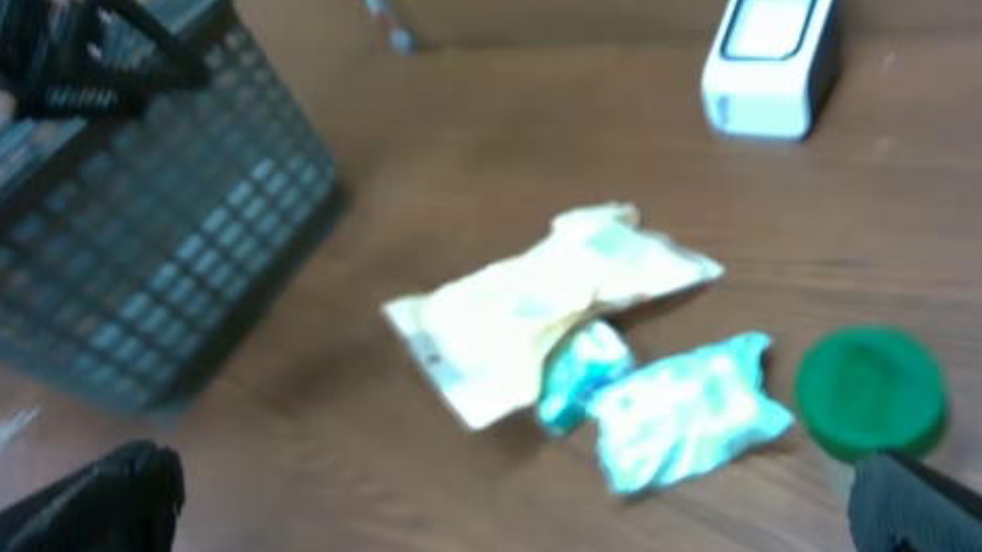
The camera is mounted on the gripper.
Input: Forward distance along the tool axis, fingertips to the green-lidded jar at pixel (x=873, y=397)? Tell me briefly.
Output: Approximately 18.1 cm.
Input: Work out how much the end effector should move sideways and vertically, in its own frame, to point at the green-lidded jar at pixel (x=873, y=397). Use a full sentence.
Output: It's 15.8 cm right and 12.8 cm down in the gripper's frame.
